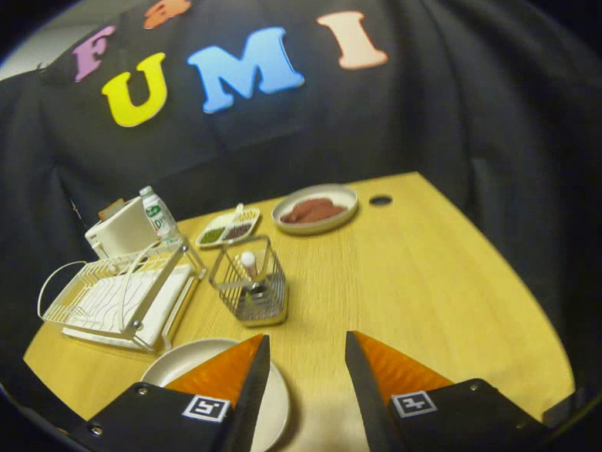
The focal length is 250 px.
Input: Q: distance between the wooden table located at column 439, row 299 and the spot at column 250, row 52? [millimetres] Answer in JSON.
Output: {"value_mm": 874}
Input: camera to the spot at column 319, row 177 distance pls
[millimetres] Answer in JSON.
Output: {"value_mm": 795}
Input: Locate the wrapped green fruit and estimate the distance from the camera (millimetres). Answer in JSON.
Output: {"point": null, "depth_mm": null}
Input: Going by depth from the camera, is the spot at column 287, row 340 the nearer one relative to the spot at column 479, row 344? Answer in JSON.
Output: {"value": false}
